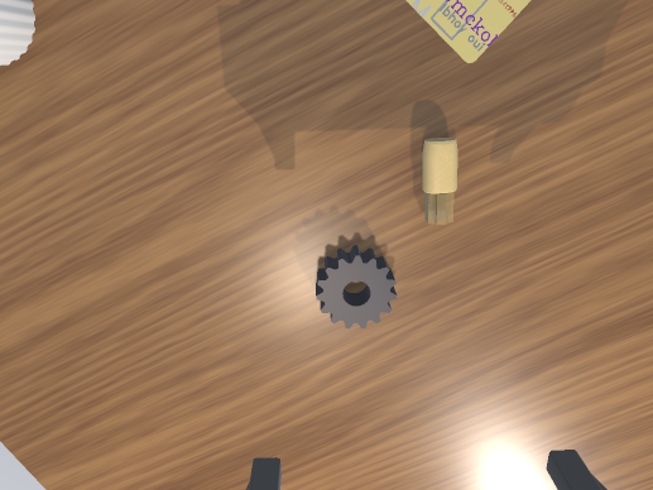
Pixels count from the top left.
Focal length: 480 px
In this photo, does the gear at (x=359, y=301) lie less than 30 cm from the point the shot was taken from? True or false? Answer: true
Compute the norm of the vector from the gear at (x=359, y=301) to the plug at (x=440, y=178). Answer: Between the gear at (x=359, y=301) and the plug at (x=440, y=178), the distance is 7.0 cm.
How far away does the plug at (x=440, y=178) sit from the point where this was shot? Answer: In camera coordinates, the plug at (x=440, y=178) has a depth of 21.4 cm.
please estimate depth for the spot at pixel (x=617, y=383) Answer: The spot at pixel (x=617, y=383) lies at roughly 27.0 cm from the camera.
